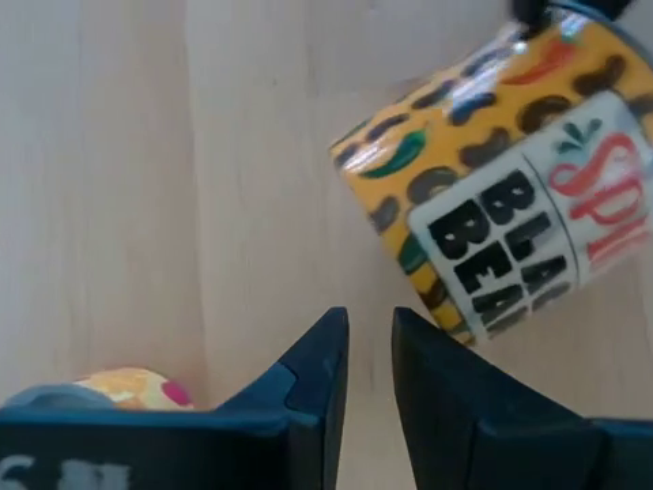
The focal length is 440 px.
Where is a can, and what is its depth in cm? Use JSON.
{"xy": [523, 170], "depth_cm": 8.0}
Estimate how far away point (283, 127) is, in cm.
15.6
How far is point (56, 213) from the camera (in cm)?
17.2
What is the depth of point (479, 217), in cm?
8.1
